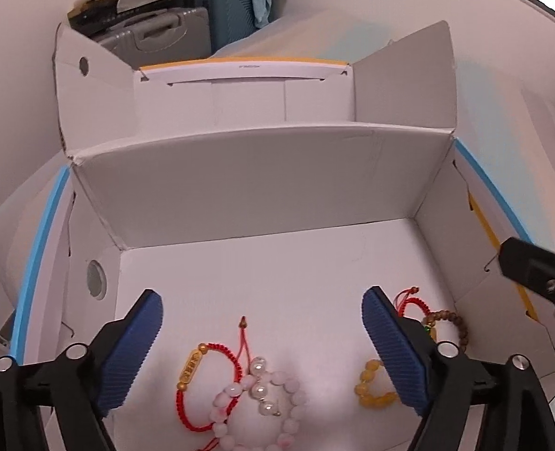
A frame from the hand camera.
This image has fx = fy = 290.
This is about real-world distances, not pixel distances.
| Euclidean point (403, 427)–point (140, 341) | 212 millimeters. |
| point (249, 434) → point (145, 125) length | 403 millimeters. |
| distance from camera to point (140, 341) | 84 millimeters. |
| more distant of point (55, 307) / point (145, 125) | Point (145, 125). |
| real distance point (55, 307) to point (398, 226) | 324 millimeters. |
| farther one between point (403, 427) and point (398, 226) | Point (398, 226). |
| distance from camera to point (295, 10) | 1029 millimeters. |
